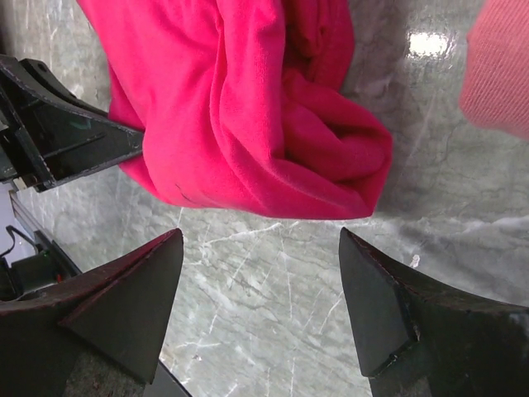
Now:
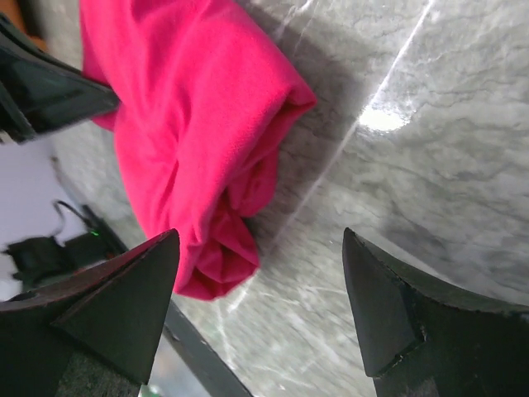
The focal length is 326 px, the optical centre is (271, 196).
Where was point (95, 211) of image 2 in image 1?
[47, 236]
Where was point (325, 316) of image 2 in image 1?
[217, 266]
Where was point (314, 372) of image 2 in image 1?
[217, 327]
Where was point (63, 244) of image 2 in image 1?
[10, 265]
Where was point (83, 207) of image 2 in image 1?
[34, 232]
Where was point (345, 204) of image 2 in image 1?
hidden
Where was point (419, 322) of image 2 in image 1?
on the gripper
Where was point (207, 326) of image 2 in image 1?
hidden
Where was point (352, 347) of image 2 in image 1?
[236, 287]
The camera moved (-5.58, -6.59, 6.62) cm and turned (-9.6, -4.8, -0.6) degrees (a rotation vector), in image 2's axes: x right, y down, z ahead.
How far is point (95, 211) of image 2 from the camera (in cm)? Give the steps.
Same point in image 1: (47, 236)
Lens distortion: small
Corrected for the turn = (47, 236) rotated by (9.6, 4.8, 0.6) degrees = (86, 178)
Parallax in y = 178 − 211 = -33 px
Pixels from centre = 178 − 196 = -18 px
Depth = (focal length × move down − pixels from centre × move ahead) / parallax = (326 × (-6.59) − (-18) × 6.62) / (-33) = (-2148.34 − (-119.16)) / (-33) = -2029.18 / (-33) = 61.5 cm
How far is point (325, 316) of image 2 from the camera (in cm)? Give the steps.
Same point in image 1: (217, 266)
Lens distortion: small
Corrected for the turn = (217, 266) rotated by (9.6, 4.8, 0.6) degrees = (245, 209)
Parallax in y = 209 − 316 = -107 px
Pixels from centre = 209 − 196 = 13 px
Depth = (focal length × move down − pixels from centre × move ahead) / parallax = (326 × (-6.59) − 13 × 6.62) / (-107) = (-2148.34 − 86.06) / (-107) = -2234.4 / (-107) = 20.9 cm
